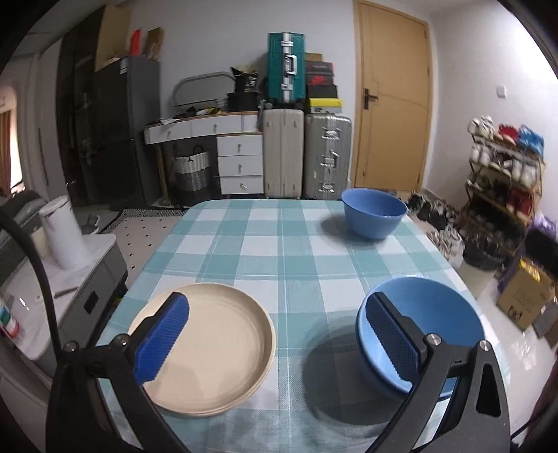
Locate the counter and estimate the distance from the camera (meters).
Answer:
(265, 244), 0.470 meters

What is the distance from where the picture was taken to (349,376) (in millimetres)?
213

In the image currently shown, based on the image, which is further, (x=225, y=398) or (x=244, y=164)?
(x=244, y=164)

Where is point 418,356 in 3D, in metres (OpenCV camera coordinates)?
(0.054, 0.047, 0.057)

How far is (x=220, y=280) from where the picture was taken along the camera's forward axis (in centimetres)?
37.0

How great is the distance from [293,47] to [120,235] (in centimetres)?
190.9

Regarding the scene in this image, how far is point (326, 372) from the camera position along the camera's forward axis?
22.2 cm

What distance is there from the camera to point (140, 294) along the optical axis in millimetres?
320

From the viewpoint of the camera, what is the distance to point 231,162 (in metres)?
1.565

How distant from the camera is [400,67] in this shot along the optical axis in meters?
1.419

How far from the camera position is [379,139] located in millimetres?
1869

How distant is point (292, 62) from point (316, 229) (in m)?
1.386

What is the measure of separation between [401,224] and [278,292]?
0.437m

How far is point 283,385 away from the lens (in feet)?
0.683

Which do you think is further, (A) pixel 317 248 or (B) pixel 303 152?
(B) pixel 303 152

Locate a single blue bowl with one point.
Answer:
(374,213)

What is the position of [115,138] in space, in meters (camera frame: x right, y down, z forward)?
(-1.427, -0.821, 1.363)

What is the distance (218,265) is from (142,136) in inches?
69.97

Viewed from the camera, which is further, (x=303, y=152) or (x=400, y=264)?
(x=303, y=152)
